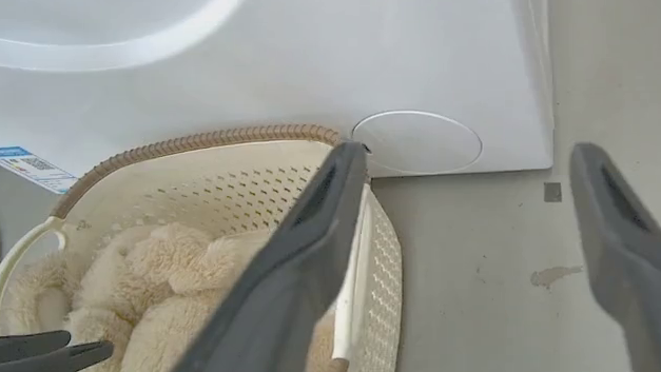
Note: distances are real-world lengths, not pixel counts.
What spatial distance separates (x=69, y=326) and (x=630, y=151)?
495mm

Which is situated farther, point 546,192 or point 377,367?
point 546,192

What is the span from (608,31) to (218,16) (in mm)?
414

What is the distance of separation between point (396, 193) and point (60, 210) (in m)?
0.29

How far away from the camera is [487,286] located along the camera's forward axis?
1.500ft

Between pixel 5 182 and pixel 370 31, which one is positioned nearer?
pixel 370 31

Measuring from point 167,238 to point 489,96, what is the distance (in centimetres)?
28.9

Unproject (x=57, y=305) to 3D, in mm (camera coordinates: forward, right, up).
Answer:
(474, -211, -92)

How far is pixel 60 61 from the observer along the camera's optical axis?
448 millimetres

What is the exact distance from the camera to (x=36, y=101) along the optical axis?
0.51 meters

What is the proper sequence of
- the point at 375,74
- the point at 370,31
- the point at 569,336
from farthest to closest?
1. the point at 569,336
2. the point at 375,74
3. the point at 370,31

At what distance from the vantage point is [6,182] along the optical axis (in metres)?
0.85

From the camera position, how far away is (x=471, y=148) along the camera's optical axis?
43.2 cm

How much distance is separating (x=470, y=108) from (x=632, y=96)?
218 mm

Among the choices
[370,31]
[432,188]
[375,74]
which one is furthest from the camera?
[432,188]

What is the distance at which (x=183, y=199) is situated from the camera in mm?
545

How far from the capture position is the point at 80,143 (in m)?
0.57

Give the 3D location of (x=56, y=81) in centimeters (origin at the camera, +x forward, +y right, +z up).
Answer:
(46.5, -21.7, 8.6)

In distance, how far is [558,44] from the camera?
53.5 cm

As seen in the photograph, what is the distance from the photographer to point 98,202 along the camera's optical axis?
524 mm

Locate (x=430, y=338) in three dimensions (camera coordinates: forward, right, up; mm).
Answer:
(460, 87, -133)

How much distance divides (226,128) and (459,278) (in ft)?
0.81

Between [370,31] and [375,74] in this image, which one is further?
[375,74]
